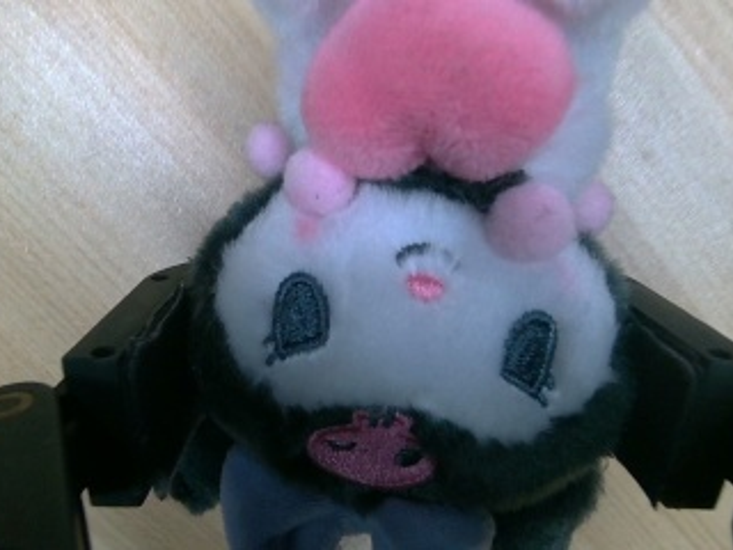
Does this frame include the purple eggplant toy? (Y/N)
N.
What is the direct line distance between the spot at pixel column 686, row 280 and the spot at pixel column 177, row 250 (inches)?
The distance is about 4.6 inches.
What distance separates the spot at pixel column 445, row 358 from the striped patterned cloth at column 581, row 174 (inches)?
I don't see the striped patterned cloth anywhere in the frame.
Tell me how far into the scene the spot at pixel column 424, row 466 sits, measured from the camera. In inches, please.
2.6 inches.
